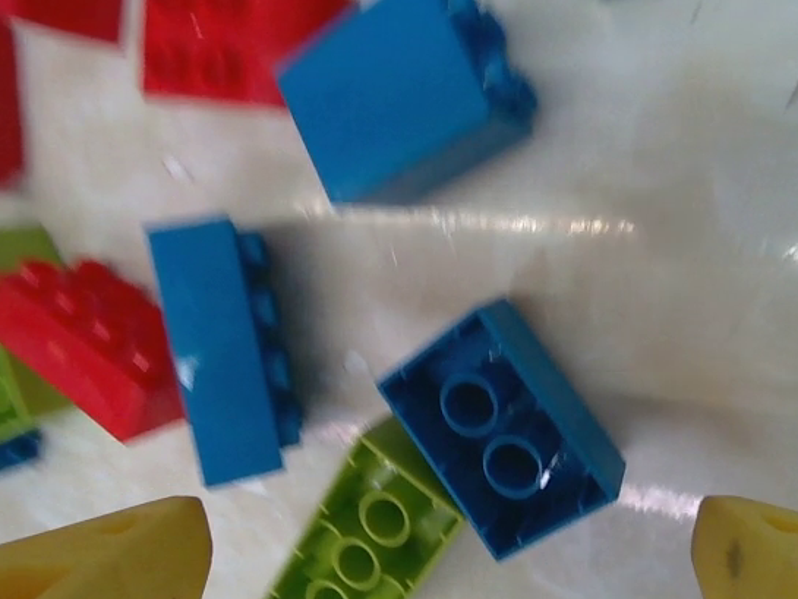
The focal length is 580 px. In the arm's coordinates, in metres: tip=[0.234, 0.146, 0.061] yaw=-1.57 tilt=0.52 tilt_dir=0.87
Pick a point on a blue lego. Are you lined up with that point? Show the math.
Blue lego: at (407, 95)
Spot straight below the gripper: (510, 457)
Error right in the image ≈ -0.017 m
Error up in the image ≈ 0.073 m
Image right, in the arm's axes = (cos(yaw), sin(yaw)) = (cos(-1.57), sin(-1.57)) = (0.001, -1.000)
Image up, in the arm's axes = (-sin(yaw), cos(yaw)) = (1.000, 0.001)
Move = error right * image right + error up * image up = -0.017 * (0.001, -1.000) + 0.073 * (1.000, 0.001) = (0.073, 0.017) m
New position = tip + move = (0.234, 0.146) + (0.073, 0.017) = (0.307, 0.163) m
Length of the move = sqrt(0.073^2 + 0.017^2) = 0.075 m
Lined up (within 0.02 m)? 0.075 >= 0.02, so no
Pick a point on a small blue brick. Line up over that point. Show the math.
Small blue brick: at (16, 451)
Spot straight below the gripper: (510, 457)
Error right in the image ≈ -0.190 m
Error up in the image ≈ -0.031 m
Image right, in the arm's axes = (cos(yaw), sin(yaw)) = (cos(-1.57), sin(-1.57)) = (0.001, -1.000)
Image up, in the arm's axes = (-sin(yaw), cos(yaw)) = (1.000, 0.001)
Move = error right * image right + error up * image up = -0.190 * (0.001, -1.000) + (-0.031) * (1.000, 0.001) = (-0.031, 0.190) m
New position = tip + move = (0.234, 0.146) + (-0.031, 0.190) = (0.203, 0.336) m
Length of the move = sqrt((-0.031)^2 + 0.190^2) = 0.193 m
Already lined up (within 0.02 m)? 0.193 >= 0.02, so no
